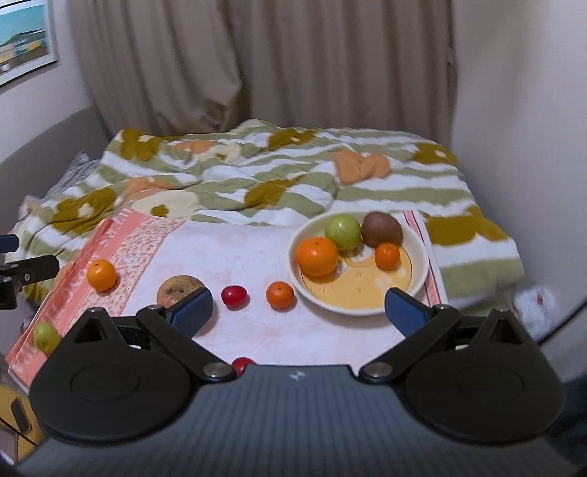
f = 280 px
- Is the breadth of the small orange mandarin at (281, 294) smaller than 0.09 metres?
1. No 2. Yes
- 2
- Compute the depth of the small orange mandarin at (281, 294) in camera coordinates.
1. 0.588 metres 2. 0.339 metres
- 2
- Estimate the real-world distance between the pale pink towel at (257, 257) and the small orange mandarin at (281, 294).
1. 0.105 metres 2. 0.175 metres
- 1
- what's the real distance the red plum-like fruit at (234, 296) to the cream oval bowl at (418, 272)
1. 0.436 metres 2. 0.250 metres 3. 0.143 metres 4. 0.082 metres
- 2
